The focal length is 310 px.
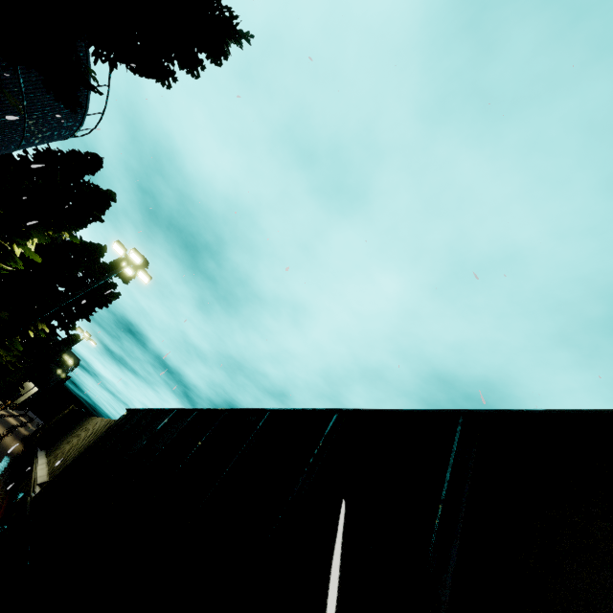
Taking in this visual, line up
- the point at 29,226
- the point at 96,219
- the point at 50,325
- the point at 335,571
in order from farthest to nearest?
the point at 50,325, the point at 96,219, the point at 29,226, the point at 335,571

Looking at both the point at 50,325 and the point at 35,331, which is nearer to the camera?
the point at 35,331

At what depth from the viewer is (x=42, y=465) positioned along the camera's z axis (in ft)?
41.6

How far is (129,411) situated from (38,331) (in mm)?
24899

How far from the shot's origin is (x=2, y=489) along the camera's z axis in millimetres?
13422

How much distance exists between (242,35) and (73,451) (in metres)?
16.4

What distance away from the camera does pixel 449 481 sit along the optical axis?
1.72 m

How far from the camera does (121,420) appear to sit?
9.04 m

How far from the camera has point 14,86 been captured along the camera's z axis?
13.0 m

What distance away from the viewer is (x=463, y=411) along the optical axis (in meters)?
2.02

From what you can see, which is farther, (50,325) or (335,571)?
(50,325)

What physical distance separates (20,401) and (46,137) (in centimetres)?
6901

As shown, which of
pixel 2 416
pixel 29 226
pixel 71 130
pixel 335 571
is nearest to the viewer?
pixel 335 571

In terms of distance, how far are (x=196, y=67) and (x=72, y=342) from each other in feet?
204

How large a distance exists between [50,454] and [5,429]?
23523 mm

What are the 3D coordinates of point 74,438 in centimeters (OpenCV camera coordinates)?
(-1071, 607, 1413)

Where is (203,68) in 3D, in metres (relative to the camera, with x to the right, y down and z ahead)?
(-3.28, -7.59, 9.77)

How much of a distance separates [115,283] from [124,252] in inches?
851

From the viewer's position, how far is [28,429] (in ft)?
170

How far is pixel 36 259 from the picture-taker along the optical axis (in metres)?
12.3

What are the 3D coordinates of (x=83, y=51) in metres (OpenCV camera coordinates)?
(-10.19, -11.68, 14.02)

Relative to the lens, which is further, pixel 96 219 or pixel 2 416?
pixel 2 416

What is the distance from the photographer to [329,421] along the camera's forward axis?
2.95 metres
